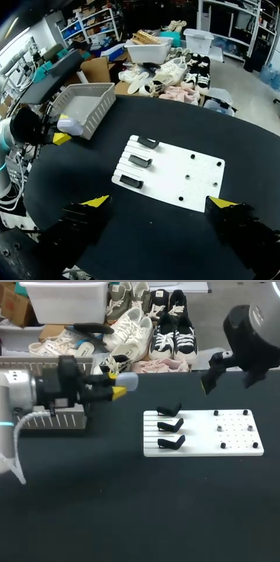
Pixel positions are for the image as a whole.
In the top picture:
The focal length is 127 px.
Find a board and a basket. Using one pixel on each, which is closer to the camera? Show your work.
Board: pixel (198, 181), depth ≈ 32.2 cm
Basket: pixel (88, 102), depth ≈ 51.1 cm
Depths: 32.2 < 51.1
Answer: board
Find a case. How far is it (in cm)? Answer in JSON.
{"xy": [70, 126], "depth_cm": 18.3}
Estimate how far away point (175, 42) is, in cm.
94.8
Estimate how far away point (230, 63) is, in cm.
191.0
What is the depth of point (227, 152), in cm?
35.7
